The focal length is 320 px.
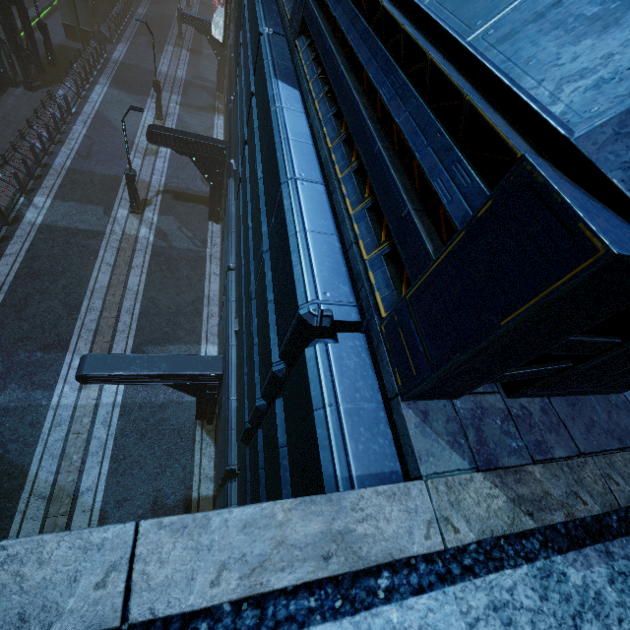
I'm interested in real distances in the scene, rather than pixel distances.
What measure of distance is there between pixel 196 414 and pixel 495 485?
12.3m

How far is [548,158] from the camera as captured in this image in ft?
3.93

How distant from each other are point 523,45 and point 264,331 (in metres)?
2.91

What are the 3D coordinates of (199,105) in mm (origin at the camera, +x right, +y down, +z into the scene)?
(-9811, -17743, 26719)

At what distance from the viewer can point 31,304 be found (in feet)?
43.5

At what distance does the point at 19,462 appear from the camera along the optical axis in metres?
10.3

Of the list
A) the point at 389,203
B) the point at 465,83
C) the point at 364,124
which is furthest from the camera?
the point at 364,124

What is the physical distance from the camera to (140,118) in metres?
23.1

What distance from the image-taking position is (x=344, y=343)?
6.90ft

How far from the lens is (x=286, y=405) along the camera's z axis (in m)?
2.43

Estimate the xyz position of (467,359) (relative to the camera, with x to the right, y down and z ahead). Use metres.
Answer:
(0.67, 0.20, 1.39)

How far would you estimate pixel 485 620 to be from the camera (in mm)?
1316

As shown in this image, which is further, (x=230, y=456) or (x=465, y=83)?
(x=230, y=456)

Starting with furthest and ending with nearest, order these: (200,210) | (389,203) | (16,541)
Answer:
1. (200,210)
2. (389,203)
3. (16,541)

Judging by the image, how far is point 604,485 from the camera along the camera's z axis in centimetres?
186

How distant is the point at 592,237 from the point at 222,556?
5.30 ft

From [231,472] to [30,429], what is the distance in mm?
9019

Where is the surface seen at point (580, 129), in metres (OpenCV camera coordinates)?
(0.92, -0.64, 1.09)

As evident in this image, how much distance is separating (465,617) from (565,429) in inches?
53.1

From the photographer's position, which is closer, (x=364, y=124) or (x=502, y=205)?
(x=502, y=205)

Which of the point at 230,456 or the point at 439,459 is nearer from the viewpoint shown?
the point at 439,459

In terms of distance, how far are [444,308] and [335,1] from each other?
3.75m

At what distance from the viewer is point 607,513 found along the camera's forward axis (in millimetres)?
1804
